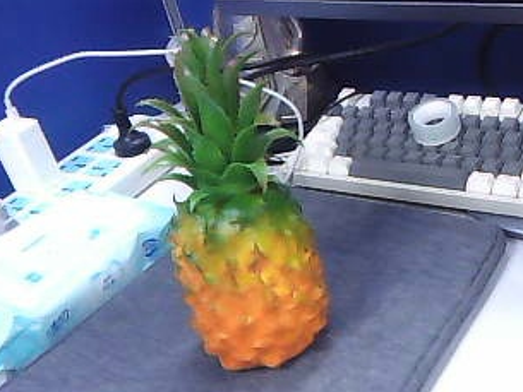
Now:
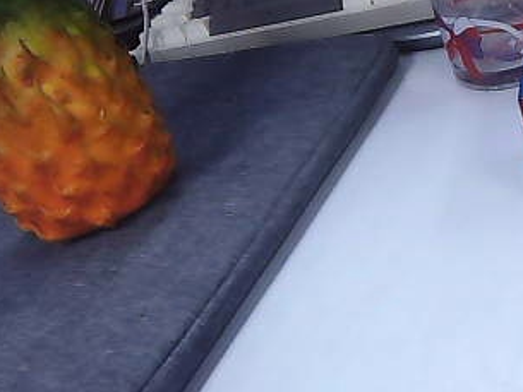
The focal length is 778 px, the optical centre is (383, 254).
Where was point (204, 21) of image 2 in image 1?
[346, 161]
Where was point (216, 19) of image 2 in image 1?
[356, 163]
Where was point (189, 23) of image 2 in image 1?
[332, 158]
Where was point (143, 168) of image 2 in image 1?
[309, 329]
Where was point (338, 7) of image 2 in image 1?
[463, 188]
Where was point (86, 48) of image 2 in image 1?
[293, 245]
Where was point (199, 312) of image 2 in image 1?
out of view
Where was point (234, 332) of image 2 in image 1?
out of view
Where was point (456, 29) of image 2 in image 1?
out of view
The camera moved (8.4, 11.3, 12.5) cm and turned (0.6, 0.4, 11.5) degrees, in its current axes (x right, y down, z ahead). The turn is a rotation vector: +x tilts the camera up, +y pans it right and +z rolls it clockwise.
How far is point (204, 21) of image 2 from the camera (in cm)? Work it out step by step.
Same point in image 1: (346, 161)
Lens distortion: small
Without the rotation = (346, 161) rotated by (-0.6, -0.4, -11.5) degrees = (324, 179)
Shift in y = 179 - 21 = 158 px
Pixels from centre = 179 - 254 = -75 px
Depth = (focal length × move down - pixels from centre × move ahead) / shift = (778 × 11.3 - (-75) × 12.5) / 158 = (8791.4 - (-937.5)) / 158 = 9728.9 / 158 = 61.6 cm
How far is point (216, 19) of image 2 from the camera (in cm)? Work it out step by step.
Same point in image 1: (356, 163)
Lens distortion: small
Without the rotation = (356, 163) rotated by (-0.6, -0.4, -11.5) degrees = (334, 179)
Shift in y = 179 - 19 = 160 px
Pixels from centre = 179 - 254 = -75 px
Depth = (focal length × move down - pixels from centre × move ahead) / shift = (778 × 11.3 - (-75) × 12.5) / 160 = (8791.4 - (-937.5)) / 160 = 9728.9 / 160 = 60.8 cm
